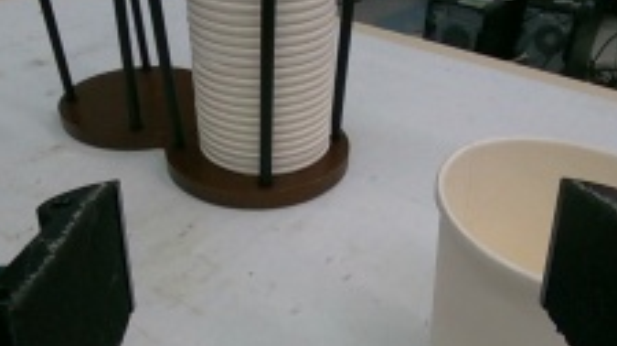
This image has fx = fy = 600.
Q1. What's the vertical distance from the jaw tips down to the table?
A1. Approximately 10.7cm.

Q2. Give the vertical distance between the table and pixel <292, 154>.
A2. Approximately 2.2cm.

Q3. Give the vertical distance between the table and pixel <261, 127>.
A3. Approximately 4.6cm.

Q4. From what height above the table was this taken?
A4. Approximately 18.2cm.

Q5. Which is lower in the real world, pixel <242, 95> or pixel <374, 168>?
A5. Pixel <374, 168>.

